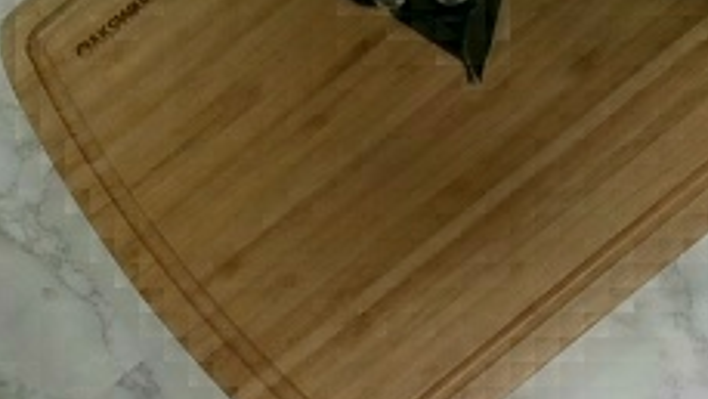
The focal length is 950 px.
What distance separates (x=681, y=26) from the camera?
0.441 metres

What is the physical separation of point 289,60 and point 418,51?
6.3 cm

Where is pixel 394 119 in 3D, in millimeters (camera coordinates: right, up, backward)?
(19, 38, -455)

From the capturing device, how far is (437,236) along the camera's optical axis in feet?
1.449

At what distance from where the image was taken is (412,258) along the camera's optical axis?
0.441 meters

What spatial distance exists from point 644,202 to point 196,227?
21.0cm

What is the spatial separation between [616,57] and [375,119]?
0.117 m

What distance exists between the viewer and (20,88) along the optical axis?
0.495m

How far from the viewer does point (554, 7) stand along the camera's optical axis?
1.482 ft

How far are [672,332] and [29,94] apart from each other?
332 mm

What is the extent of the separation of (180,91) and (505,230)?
0.172m

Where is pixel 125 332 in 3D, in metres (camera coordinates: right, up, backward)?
(-0.109, -0.064, -0.466)

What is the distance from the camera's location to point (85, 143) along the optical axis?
48.2 cm

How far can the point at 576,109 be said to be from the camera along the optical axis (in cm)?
44.2

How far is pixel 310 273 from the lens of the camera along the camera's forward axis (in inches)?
17.55

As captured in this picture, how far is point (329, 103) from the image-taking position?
46.1cm

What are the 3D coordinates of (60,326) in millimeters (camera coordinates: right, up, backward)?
(-141, -61, -472)

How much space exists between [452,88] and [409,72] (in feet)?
0.073
